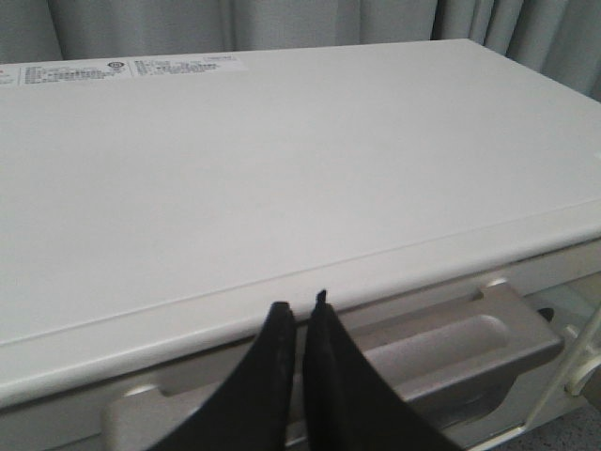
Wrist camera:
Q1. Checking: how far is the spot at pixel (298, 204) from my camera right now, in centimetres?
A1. The camera is 16.4 cm from the spot at pixel (298, 204).

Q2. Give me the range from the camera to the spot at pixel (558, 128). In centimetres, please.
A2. Roughly 23.2 cm.

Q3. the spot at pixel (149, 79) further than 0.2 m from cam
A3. yes

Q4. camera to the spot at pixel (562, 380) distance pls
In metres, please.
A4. Around 0.251 m.

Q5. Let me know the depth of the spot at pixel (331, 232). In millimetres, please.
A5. Roughly 152 mm.

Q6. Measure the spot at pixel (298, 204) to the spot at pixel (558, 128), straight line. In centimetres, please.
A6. I get 15.0 cm.

